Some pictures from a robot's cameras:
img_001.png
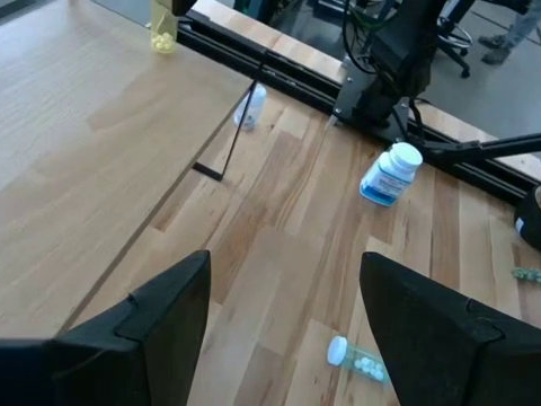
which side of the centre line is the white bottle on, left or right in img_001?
right
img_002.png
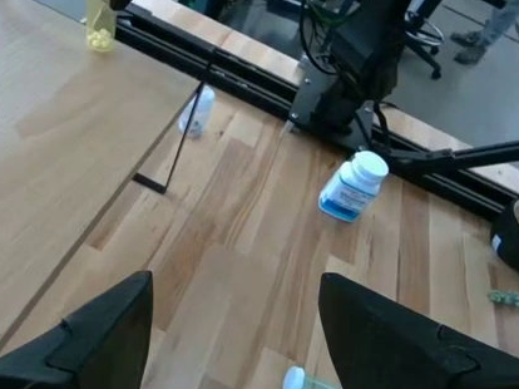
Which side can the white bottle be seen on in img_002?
right
